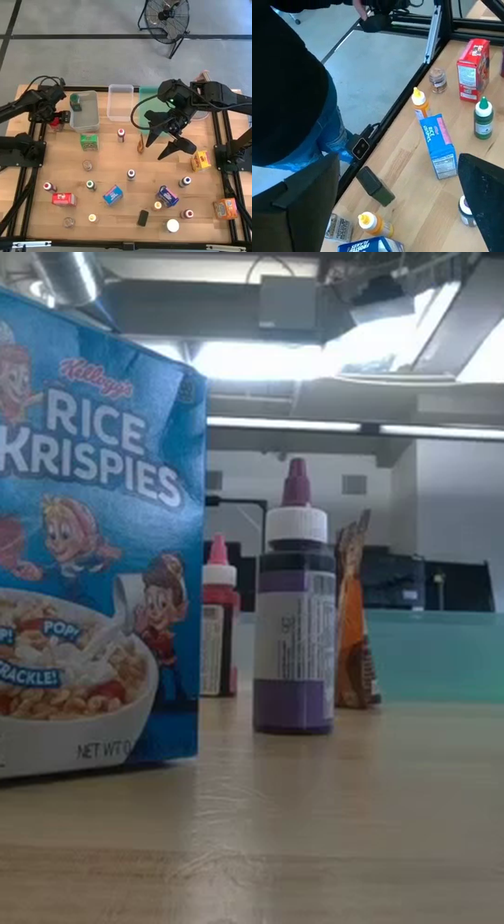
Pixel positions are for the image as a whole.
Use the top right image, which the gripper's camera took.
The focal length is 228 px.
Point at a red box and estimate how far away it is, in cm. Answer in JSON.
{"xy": [472, 59], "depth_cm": 44.3}
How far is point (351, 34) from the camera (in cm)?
252.9
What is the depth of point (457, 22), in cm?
67.4
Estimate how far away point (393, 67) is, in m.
1.99
